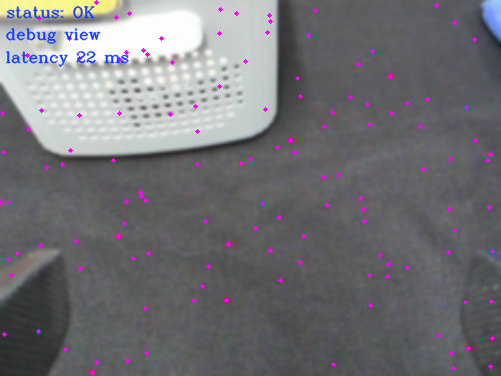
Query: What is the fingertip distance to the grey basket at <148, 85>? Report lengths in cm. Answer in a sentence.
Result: The gap is 27 cm.
